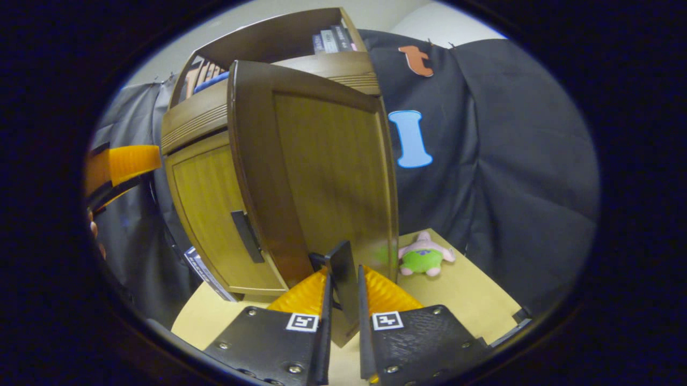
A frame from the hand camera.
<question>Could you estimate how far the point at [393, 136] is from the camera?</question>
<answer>It's about 71.5 centimeters away.</answer>
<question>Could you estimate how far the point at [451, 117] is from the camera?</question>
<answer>It's about 67.4 centimeters away.</answer>
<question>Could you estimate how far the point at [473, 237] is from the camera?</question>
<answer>It's about 83.7 centimeters away.</answer>
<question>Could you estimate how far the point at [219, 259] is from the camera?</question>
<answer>It's about 34.6 centimeters away.</answer>
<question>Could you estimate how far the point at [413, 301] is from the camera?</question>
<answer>It's about 8.1 centimeters away.</answer>
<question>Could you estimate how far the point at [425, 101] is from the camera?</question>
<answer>It's about 66.5 centimeters away.</answer>
